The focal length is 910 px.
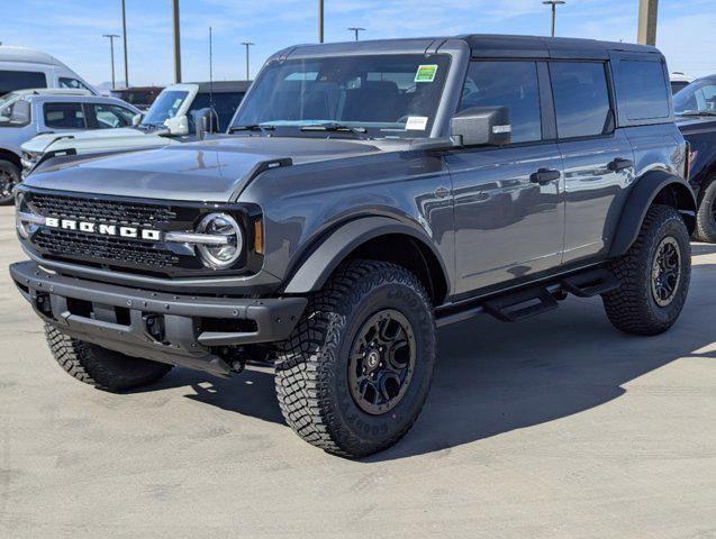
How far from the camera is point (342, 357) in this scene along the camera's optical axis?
12.6 ft

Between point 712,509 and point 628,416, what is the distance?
108 cm

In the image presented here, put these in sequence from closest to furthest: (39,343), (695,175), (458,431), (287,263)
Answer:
(287,263) → (458,431) → (39,343) → (695,175)

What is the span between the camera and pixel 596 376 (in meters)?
5.28

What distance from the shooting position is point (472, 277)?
4.66 meters

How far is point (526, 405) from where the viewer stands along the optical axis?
15.6 ft

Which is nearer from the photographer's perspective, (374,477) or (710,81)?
(374,477)

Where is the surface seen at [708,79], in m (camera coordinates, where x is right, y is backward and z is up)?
(4.05, -10.54, 2.20)

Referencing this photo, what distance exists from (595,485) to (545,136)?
7.25 ft

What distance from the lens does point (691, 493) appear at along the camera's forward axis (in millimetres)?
3666

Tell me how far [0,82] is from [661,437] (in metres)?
17.2

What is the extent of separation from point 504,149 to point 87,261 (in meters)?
2.22

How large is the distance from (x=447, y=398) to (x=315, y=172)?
1641 mm

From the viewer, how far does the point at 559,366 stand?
5.49 meters

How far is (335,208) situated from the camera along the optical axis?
3.88 metres

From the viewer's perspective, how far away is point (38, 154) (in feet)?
40.8

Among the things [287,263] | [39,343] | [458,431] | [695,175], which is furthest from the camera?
[695,175]

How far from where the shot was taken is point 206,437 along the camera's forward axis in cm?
434

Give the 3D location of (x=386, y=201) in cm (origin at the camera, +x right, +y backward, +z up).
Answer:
(13, -409, 31)

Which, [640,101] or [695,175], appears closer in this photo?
[640,101]

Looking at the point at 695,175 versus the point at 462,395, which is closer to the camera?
the point at 462,395

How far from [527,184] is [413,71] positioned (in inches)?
34.1

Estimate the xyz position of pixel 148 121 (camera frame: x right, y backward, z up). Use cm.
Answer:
(-286, -1247, 202)
